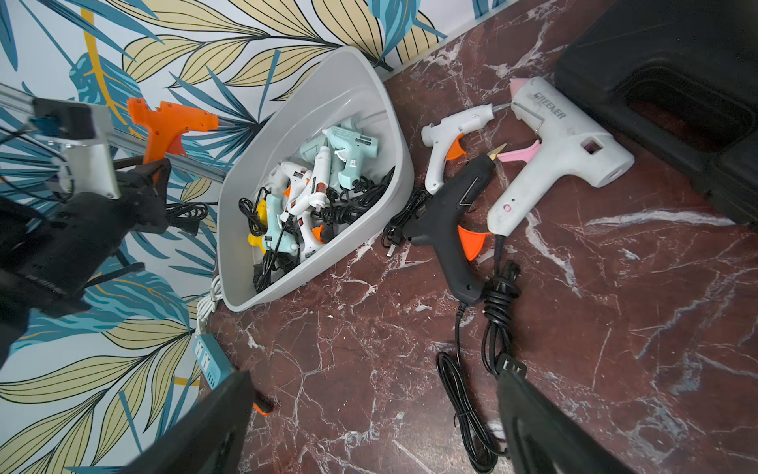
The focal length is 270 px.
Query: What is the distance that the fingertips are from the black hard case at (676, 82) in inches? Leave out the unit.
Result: 13.6
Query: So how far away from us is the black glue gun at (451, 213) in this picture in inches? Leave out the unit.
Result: 13.9
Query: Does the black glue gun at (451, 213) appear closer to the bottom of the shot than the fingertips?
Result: no
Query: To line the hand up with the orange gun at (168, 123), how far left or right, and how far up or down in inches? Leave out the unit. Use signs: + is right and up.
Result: (-11.4, +2.0)
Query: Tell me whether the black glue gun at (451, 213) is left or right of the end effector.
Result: right
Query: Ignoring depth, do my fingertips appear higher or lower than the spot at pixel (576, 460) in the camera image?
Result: higher
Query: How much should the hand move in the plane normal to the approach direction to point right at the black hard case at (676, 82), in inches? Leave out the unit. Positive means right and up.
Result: (+10.4, +3.7)
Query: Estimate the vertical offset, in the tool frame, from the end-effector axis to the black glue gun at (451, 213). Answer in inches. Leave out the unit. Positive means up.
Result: -1.9
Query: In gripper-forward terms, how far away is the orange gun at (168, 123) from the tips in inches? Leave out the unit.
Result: 13.1
